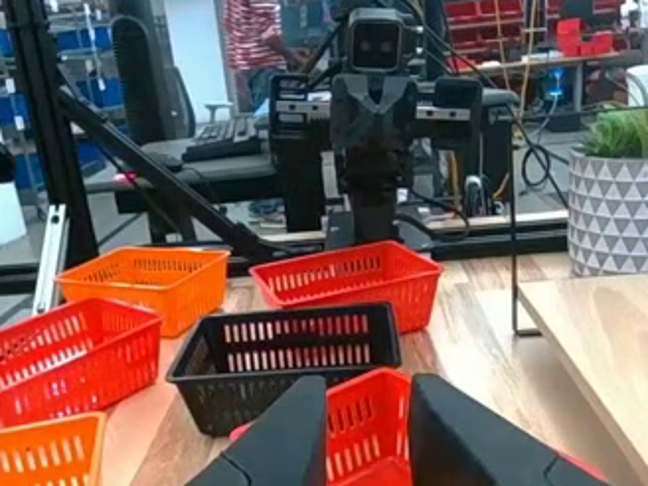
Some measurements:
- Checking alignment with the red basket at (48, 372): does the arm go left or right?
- The red basket at (48, 372)? left.
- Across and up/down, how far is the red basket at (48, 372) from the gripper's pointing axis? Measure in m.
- Move 0.209 meters to the left and 0.169 meters down.
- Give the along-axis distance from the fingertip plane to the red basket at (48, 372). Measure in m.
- 0.339 meters.
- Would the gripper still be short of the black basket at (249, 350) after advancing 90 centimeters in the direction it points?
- No.
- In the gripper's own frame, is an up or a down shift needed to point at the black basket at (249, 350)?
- Shift down.
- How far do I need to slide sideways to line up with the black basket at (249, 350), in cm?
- It comes to 6.2 centimeters to the left.
